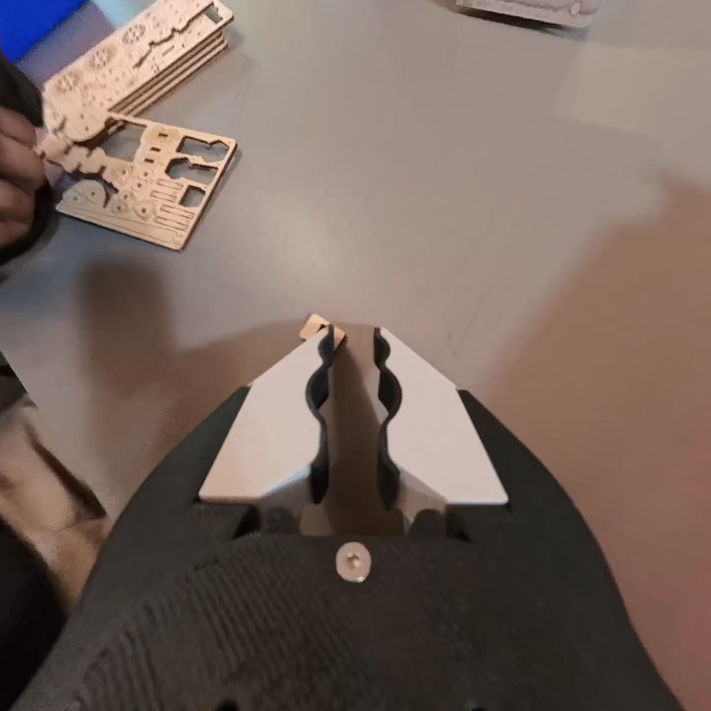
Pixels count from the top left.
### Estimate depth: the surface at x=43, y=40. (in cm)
31.9

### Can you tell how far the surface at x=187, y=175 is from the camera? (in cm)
21.8

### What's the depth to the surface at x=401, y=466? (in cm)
7.0

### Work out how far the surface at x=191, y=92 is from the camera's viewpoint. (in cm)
24.4

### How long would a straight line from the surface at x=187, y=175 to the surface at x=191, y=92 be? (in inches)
3.5

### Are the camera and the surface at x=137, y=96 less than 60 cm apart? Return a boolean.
True

